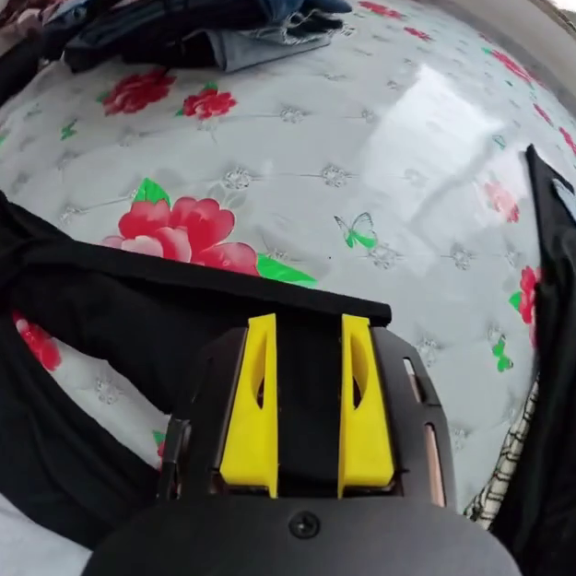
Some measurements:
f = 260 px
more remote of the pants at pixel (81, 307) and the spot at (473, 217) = The spot at (473, 217).
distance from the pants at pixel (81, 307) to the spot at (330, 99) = 44 cm.
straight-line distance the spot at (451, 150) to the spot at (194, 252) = 41 cm.
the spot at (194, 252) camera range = 27 cm.
